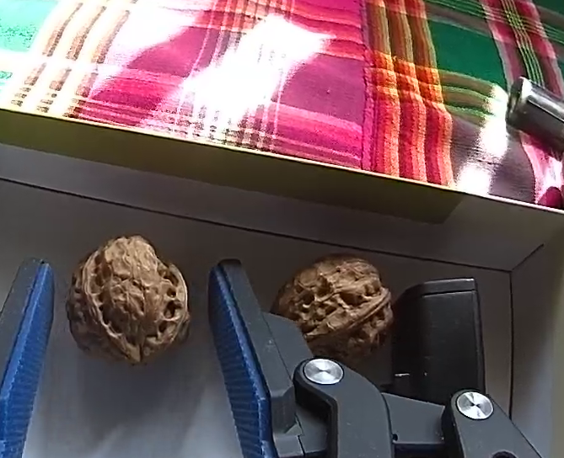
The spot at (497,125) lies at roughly 190mm from the camera.
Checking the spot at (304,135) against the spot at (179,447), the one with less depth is the spot at (179,447).
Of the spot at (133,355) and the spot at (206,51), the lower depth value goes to the spot at (133,355).
